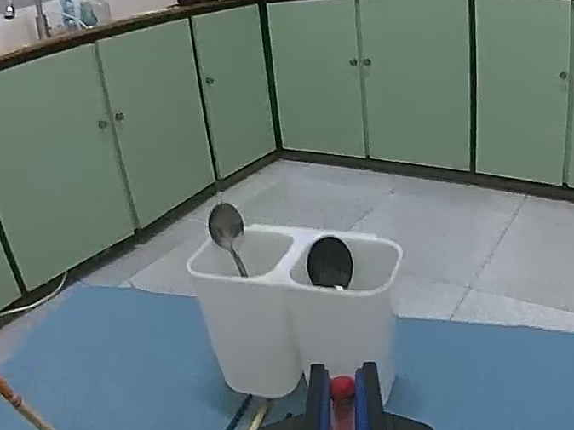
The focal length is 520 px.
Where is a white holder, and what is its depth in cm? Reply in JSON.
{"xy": [272, 323], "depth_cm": 37.7}
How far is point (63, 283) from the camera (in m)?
1.587
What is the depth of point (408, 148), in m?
2.126
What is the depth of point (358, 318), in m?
0.343
